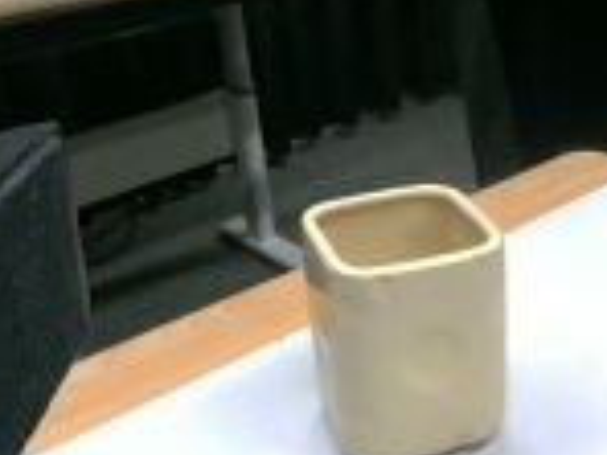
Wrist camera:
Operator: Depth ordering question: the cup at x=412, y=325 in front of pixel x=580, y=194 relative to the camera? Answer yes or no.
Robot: yes
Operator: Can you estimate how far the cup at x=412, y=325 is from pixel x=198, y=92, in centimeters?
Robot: 207.1 centimeters
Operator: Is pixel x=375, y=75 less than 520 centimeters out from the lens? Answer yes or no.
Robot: yes
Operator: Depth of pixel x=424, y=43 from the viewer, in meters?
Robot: 2.851 meters
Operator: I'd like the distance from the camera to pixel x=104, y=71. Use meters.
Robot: 2.218 meters
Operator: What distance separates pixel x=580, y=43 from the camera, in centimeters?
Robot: 166.4 centimeters
